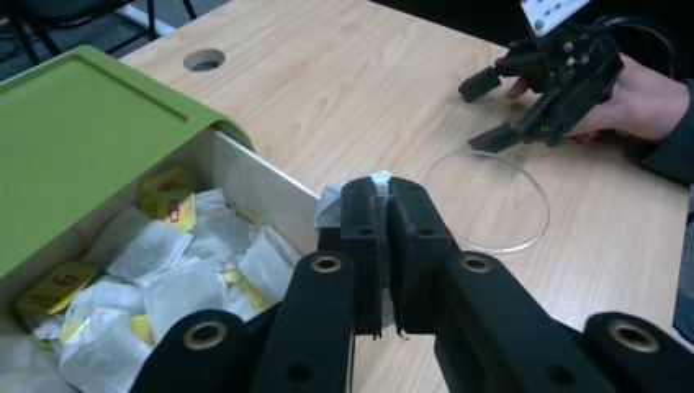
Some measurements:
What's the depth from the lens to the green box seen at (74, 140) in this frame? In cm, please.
17.7cm
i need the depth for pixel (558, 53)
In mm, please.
281mm
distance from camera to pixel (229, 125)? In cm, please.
18.2cm
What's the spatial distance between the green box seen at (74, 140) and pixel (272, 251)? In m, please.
0.116m
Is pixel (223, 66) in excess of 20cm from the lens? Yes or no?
Yes
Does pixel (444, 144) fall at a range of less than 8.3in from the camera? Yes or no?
No
